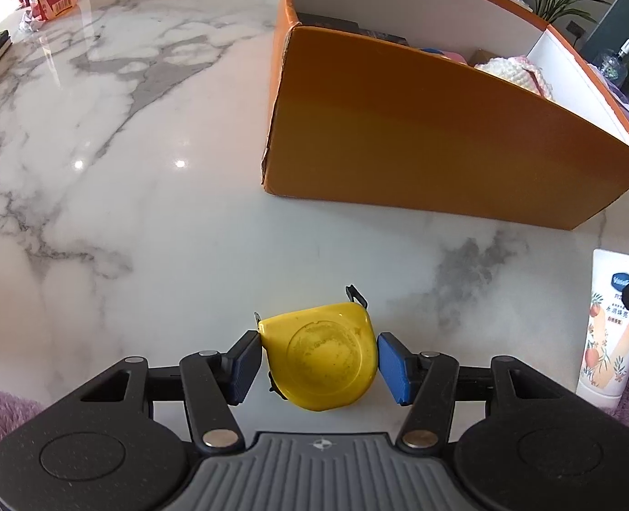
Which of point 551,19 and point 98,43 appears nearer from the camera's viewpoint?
point 98,43

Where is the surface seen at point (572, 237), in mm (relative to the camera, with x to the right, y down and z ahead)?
(250, -18, 260)

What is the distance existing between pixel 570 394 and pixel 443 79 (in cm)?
13.0

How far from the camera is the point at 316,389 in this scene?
140 mm

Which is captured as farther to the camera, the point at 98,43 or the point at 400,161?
the point at 98,43

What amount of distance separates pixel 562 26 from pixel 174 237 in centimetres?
262.3

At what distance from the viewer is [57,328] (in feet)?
0.485

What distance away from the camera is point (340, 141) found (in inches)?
6.52

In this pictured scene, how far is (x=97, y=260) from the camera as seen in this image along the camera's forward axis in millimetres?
169

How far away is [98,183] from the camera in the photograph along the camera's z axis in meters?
0.189

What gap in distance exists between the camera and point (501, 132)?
0.507 ft

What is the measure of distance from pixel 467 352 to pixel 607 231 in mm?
277

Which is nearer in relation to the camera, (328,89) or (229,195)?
(328,89)

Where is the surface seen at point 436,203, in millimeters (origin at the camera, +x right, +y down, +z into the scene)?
(83, -36, 219)

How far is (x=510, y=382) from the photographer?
76 mm

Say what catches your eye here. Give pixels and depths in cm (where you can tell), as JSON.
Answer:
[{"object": "yellow tape measure", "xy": [320, 359], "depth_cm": 14.3}, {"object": "orange box", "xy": [434, 136], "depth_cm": 16.1}, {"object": "white lotion tube", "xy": [612, 332]}, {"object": "marble table", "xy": [116, 181], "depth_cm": 19.3}]

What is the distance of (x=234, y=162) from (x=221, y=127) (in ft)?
0.117

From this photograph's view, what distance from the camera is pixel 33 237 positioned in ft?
0.539
